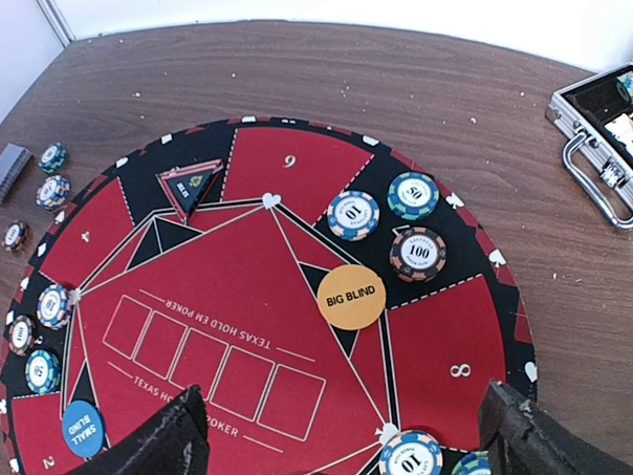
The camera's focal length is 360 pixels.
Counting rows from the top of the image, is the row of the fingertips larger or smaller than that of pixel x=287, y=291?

Larger.

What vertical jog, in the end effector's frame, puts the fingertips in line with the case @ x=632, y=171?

Up: 2.7 cm.

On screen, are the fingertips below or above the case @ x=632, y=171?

Below.

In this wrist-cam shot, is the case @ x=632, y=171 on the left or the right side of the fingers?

right

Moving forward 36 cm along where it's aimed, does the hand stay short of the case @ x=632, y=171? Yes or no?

No.

